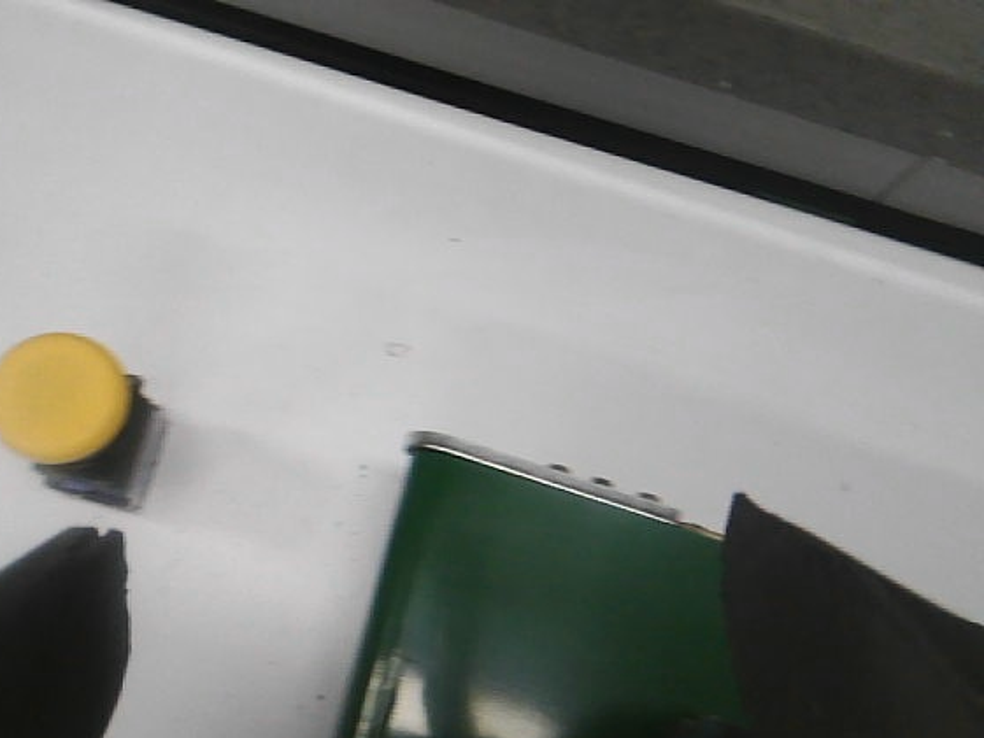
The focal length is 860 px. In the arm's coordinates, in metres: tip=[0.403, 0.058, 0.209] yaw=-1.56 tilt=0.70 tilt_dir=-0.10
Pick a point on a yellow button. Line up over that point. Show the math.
Yellow button: at (58, 393)
Going straight down, the gripper lands at: (363, 661)
Error right in the picture: about -0.088 m
Error up in the picture: about 0.069 m
Picture right, in the arm's axes = (cos(yaw), sin(yaw)) = (cos(-1.56), sin(-1.56)) = (0.011, -1.000)
Picture up, in the arm's axes = (-sin(yaw), cos(yaw)) = (1.000, 0.011)
Move = error right * picture right + error up * picture up = -0.088 * (0.011, -1.000) + 0.069 * (1.000, 0.011) = (0.068, 0.089) m
Target = tip + move = (0.403, 0.058) + (0.068, 0.089) = (0.471, 0.147) m
Distance to move = sqrt(0.068^2 + 0.089^2) = 0.112 m
Lined up before moving (within 0.02 m)? 0.112 >= 0.02, so no
